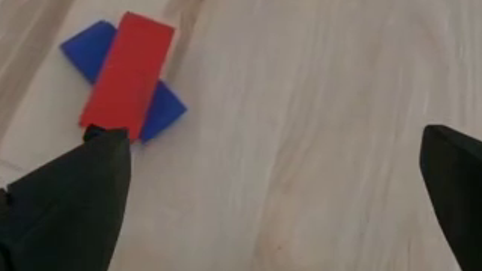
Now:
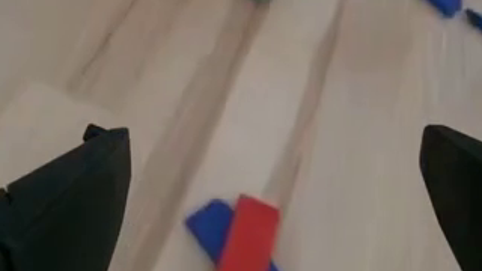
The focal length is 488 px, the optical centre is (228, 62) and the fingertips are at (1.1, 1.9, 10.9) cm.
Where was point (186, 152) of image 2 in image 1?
out of view
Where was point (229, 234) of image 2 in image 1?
[109, 52]
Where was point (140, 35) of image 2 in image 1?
out of view
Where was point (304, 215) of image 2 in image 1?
[213, 36]
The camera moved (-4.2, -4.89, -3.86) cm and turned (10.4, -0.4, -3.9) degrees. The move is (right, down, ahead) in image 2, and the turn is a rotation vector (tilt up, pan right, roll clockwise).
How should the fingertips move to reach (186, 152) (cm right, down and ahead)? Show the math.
Match in image 1: out of view, so can't triangulate
Depth by eye ≈ 23.7 cm
Right of the camera = (x − centre x) × depth ÷ focal length = (186 − 228) × 23.7 ÷ 488 = -2.0 cm
Down from the camera = (y − centre y) × depth ÷ focal length = (152 − 62) × 23.7 ÷ 488 = 4.4 cm
From the fingertips = (right, down, depth) − fingertips = (-2.0, 4.4, 23.7) − (1.1, 1.9, 10.9) = (-3.1, 2.5, 12.8) cm
If I closed now, would that point be between the fingertips? no
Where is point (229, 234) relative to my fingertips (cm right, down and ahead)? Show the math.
Match in image 1: (109, 52)
Lens distortion: small
Corrected for the turn = (109, 52) rotated by (-10.4, 0.4, 3.9) degrees = (109, 133)
Disparity in x = 109 − 229 = -120 px
Pixels from centre = 109 − 228 = -119 px
Depth = (focal length × move right − pixels from centre × move ahead) ÷ disparity = (488 × (-4.2) − (-119) × (-3.86)) ÷ (-120) = (-2049.6 − 459.34) ÷ (-120) = -2508.94 ÷ (-120) = 20.9 cm
Right of the camera = (x − centre x) × depth ÷ focal length = (229 − 228) × 20.9 ÷ 488 = 0.0 cm
Down from the camera = (y − centre y) × depth ÷ focal length = (234 − 62) × 20.9 ÷ 488 = 7.4 cm
From the fingertips = (right, down, depth) − fingertips = (0.0, 7.4, 20.9) − (1.1, 1.9, 10.9) = (-1.1, 5.5, 10.0) cm
If I closed now, would that point be between the fingertips? no
